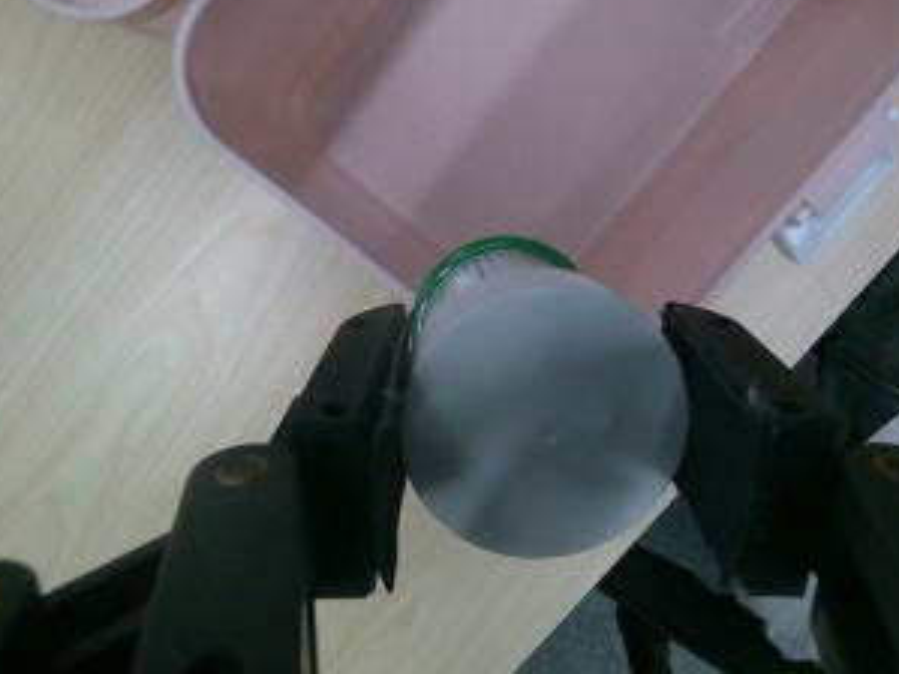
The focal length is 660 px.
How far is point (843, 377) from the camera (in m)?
0.43
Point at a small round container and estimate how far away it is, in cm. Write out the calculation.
Location: (545, 419)
Opposite edges: (407, 397), (687, 397)
Size in pixels = 687 - 407 = 280 px
True size ~ 3.8 cm
Depth = focal length * true size / size in pixels = 660 * 3.8 / 280 = 9.0 cm
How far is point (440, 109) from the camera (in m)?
0.29
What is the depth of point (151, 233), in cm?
29.6
